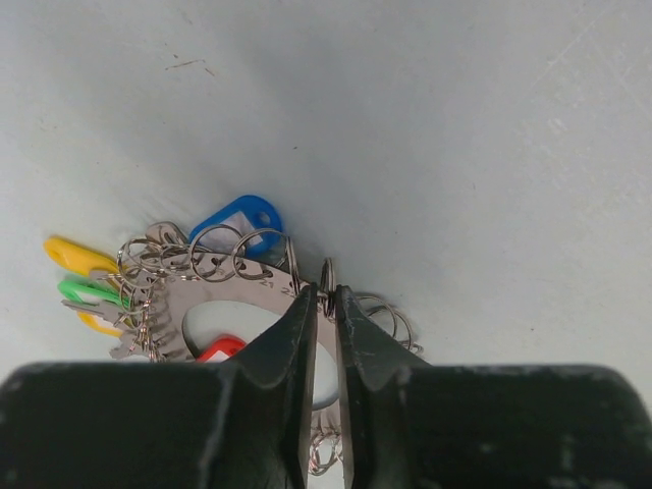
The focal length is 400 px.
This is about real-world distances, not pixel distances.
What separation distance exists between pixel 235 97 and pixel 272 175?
28 millimetres

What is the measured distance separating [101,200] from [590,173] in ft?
0.603

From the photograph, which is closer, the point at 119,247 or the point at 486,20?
the point at 486,20

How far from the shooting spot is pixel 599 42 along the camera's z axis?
0.089 m

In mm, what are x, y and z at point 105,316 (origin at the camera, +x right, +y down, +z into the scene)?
(-126, 39, 222)

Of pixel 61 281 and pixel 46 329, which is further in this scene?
pixel 46 329

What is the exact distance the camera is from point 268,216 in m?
0.147

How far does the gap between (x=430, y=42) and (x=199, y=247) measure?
0.114 metres

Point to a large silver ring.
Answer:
(219, 290)

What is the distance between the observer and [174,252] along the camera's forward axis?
0.171 metres

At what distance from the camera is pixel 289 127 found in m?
0.125

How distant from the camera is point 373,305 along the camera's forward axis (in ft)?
0.514

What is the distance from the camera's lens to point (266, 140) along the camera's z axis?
13.1 cm

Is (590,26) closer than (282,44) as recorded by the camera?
Yes

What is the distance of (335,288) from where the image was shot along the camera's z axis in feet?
0.490

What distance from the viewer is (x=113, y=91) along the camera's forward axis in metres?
0.139

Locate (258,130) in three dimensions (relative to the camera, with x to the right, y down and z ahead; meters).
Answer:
(-0.023, -0.038, 0.130)

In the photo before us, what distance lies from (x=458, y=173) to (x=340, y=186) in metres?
0.038
